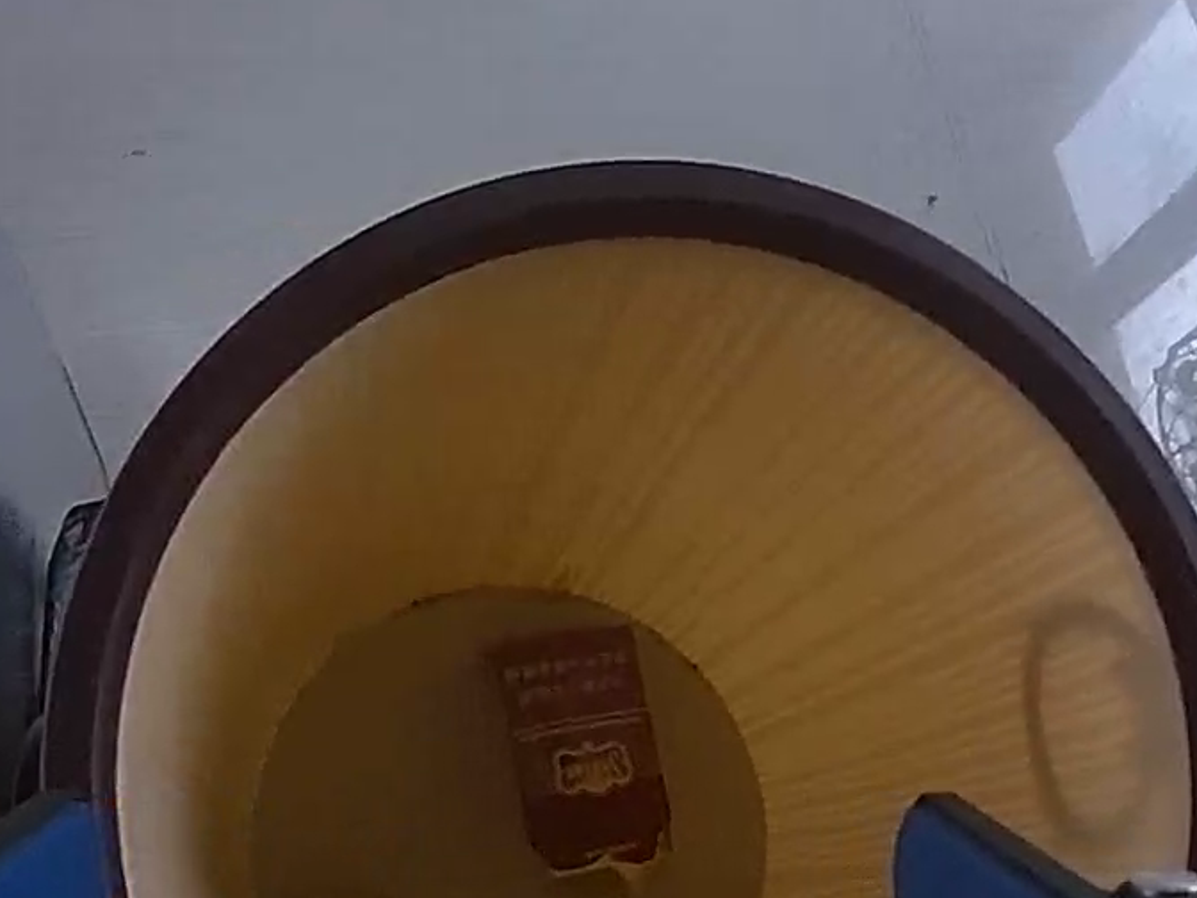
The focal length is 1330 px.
If this photo were cropped to just its left half, would most of the round wooden trash bin at 859,487 survive the crop? no
The round wooden trash bin at 859,487 would linger in the frame longest under a pan in which direction, right or left? right
